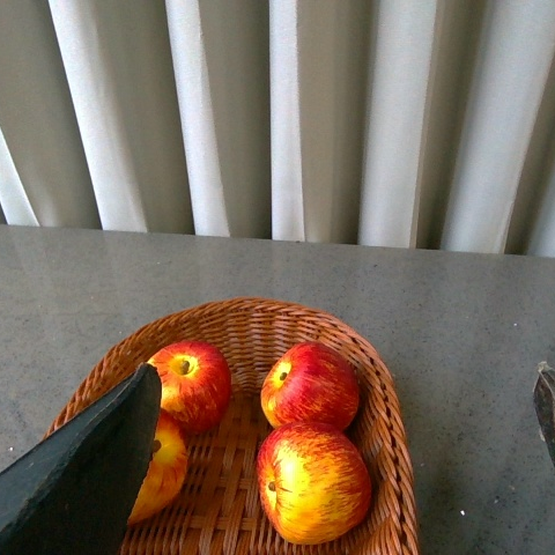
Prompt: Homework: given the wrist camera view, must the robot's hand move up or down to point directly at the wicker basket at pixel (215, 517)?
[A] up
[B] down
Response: B

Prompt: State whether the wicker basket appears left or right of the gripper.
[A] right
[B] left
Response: B

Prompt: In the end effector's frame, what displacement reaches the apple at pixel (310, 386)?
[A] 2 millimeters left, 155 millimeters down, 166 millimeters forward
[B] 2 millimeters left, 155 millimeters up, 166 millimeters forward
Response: A

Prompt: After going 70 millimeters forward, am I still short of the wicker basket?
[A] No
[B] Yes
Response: B

